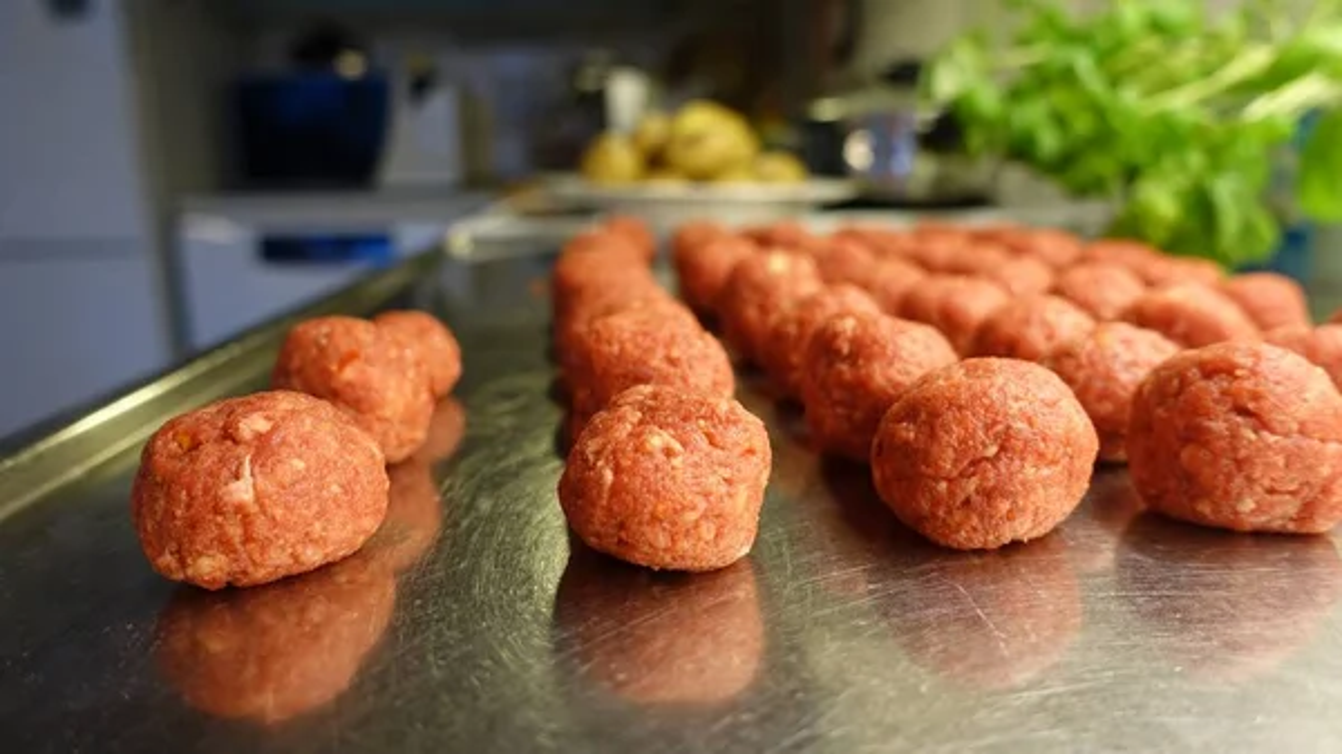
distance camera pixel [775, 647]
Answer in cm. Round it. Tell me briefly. Somewhere near 25 centimeters.
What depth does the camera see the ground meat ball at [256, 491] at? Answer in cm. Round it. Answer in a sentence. I'd say 26 centimeters.
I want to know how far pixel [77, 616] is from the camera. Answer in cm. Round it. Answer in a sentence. The camera is 26 centimeters from pixel [77, 616].
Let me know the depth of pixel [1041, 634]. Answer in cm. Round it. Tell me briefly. About 25 centimeters from the camera.
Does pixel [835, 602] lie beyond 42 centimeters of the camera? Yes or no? no
